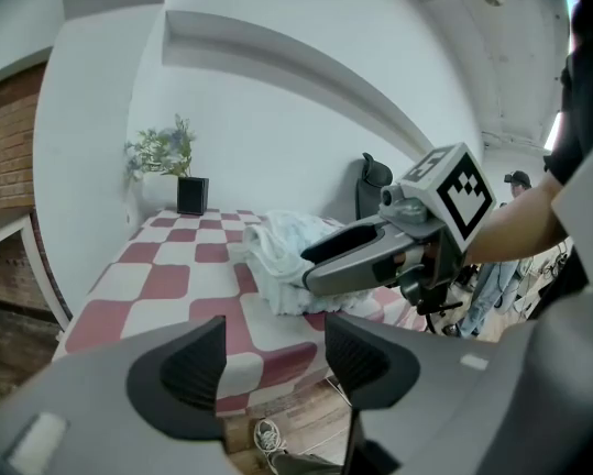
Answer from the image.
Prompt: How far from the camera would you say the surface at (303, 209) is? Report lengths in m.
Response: 0.876

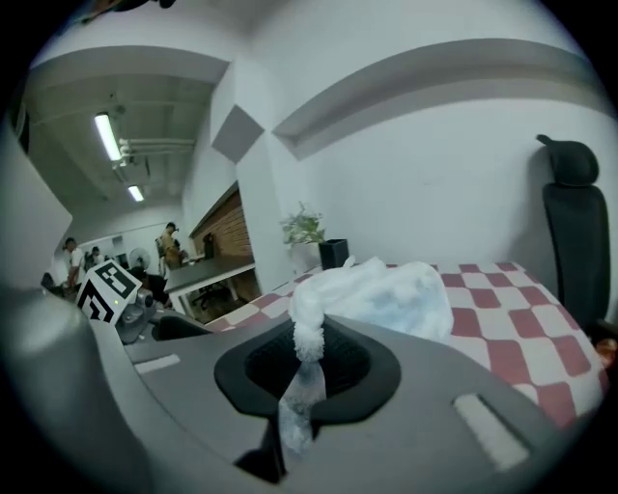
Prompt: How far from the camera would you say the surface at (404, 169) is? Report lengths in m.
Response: 0.457

